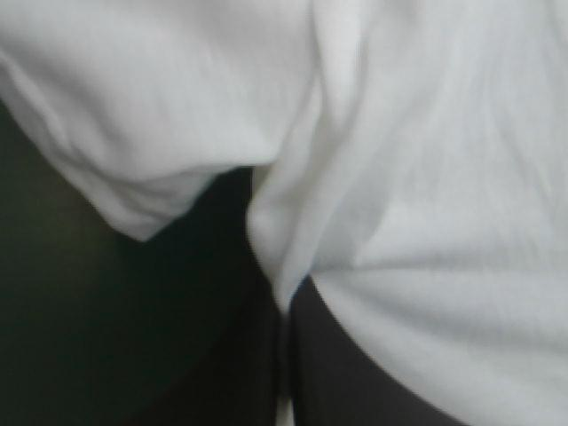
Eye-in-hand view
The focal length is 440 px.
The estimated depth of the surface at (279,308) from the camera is 3.9 inches.
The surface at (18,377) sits 5.1 inches from the camera.
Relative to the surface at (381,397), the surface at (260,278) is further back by 1.9 inches.
